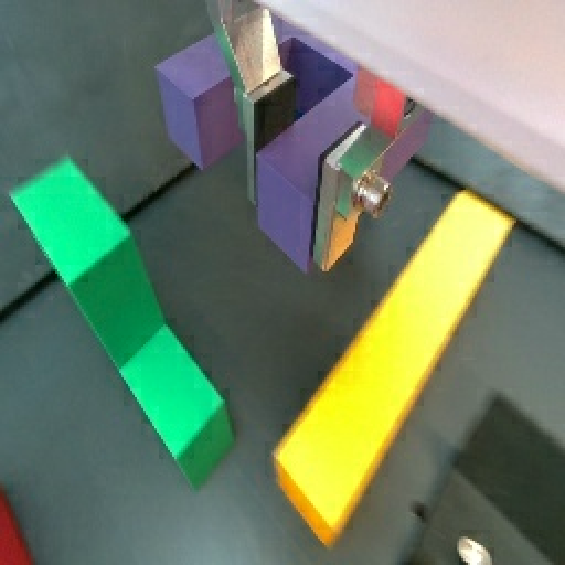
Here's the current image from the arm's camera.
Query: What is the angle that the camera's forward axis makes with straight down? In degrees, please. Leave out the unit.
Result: 38
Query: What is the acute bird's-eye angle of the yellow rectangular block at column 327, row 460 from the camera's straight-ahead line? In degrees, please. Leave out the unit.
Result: 43
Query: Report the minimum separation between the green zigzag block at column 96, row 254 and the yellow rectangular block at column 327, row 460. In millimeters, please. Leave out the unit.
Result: 28
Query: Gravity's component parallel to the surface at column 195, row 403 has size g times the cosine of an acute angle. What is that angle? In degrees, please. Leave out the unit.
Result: 88
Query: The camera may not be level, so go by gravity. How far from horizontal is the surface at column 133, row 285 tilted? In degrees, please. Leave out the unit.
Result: 89
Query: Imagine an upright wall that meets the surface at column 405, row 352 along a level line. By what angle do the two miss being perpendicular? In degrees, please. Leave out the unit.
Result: 1
